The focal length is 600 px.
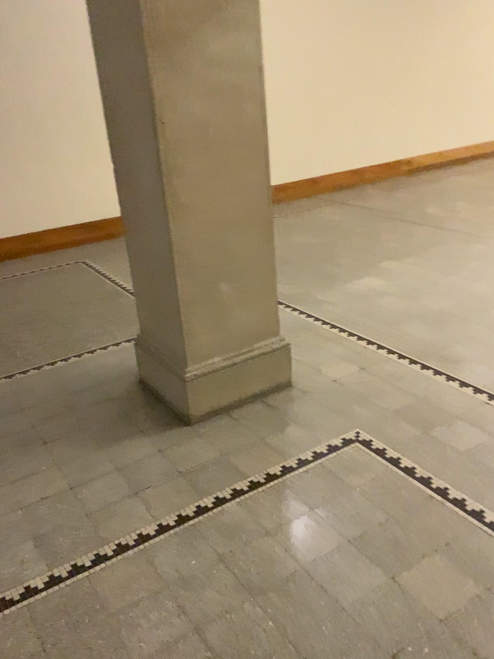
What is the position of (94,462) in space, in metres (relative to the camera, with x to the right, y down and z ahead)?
(-0.67, 0.58, 2.62)

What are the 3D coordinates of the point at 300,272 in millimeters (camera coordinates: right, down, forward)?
(429, -455, 4768)

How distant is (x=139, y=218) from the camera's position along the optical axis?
2681 mm

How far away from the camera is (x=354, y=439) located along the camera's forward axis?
2.63 meters

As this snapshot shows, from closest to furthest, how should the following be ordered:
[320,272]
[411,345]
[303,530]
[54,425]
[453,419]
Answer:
[303,530] < [453,419] < [54,425] < [411,345] < [320,272]

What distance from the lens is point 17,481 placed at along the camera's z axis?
8.27 ft

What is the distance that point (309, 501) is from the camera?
2290 millimetres

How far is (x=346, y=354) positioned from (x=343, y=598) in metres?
1.68

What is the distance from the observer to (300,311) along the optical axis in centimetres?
398

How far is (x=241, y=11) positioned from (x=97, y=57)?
26.0 inches

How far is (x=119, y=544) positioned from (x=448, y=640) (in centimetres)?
111

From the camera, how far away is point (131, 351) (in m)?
3.67

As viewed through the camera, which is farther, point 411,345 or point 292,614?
point 411,345

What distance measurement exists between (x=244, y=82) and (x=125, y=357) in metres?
1.79

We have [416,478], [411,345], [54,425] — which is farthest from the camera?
[411,345]

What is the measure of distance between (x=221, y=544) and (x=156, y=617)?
0.36 m

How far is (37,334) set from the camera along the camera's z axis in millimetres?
4015

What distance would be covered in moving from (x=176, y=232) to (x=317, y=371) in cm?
115

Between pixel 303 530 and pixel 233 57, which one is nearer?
pixel 303 530

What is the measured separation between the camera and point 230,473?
8.18ft

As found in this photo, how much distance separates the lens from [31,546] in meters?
2.16

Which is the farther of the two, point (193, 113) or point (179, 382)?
point (179, 382)

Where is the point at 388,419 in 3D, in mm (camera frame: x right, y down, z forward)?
(648, 411, 2765)
